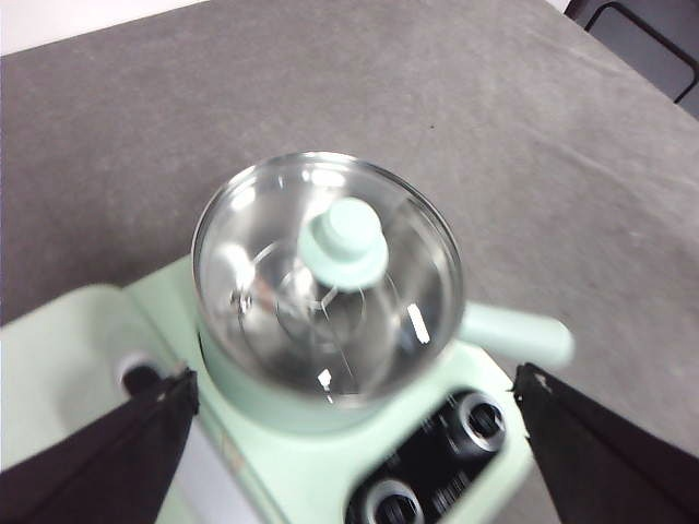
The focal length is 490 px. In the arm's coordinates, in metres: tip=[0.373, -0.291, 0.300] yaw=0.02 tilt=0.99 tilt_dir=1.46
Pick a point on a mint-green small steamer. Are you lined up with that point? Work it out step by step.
Mint-green small steamer: at (252, 401)
Going straight down, the gripper lands: below the image
Gap right in the image: about -0.031 m
Gap up in the image: about 0.051 m
Image right, in the arm's axes = (cos(yaw), sin(yaw)) = (cos(0.02), sin(0.02)) = (1.000, 0.020)
Image up, in the arm's axes = (-sin(yaw), cos(yaw)) = (-0.020, 1.000)
Move = gap right * image right + gap up * image up = -0.031 * (1.000, 0.020) + 0.051 * (-0.020, 1.000) = (-0.032, 0.050) m
New position = tip + move = (0.373, -0.291) + (-0.032, 0.050) = (0.341, -0.241) m
Length of the move = sqrt((-0.032)^2 + 0.050^2) = 0.059 m
Lined up (within 0.02 m)? 0.059 >= 0.02, so no
